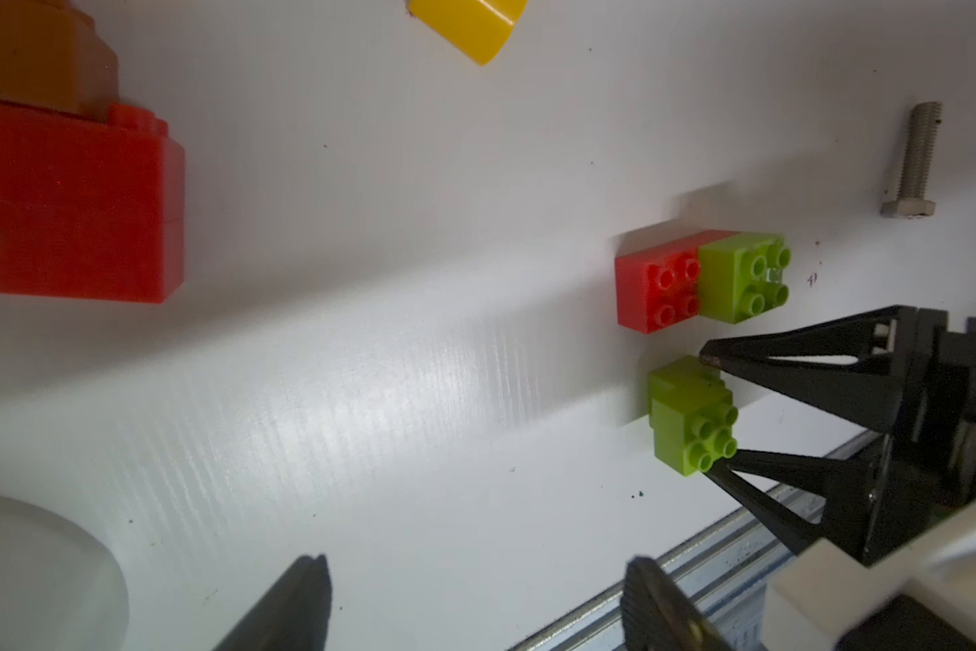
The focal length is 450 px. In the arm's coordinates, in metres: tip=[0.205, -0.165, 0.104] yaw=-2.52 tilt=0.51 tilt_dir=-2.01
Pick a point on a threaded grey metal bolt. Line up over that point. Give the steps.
Threaded grey metal bolt: pixel (910, 205)
Going straight down, the gripper lands at: (375, 417)
Error right in the image: about 0.330 m
Error up in the image: about 0.076 m
Image right, in the arm's axes = (cos(yaw), sin(yaw)) = (cos(-2.52), sin(-2.52)) = (-0.813, -0.582)
Image up, in the arm's axes = (-sin(yaw), cos(yaw)) = (0.582, -0.813)
Move = error right * image right + error up * image up = 0.330 * (-0.813, -0.582) + 0.076 * (0.582, -0.813) = (-0.224, -0.254) m
New position = tip + move = (0.205, -0.165) + (-0.224, -0.254) = (-0.019, -0.419) m
Length of the move = sqrt((-0.224)^2 + (-0.254)^2) = 0.339 m
Lined up before moving (within 0.02 m)? 0.339 >= 0.02, so no
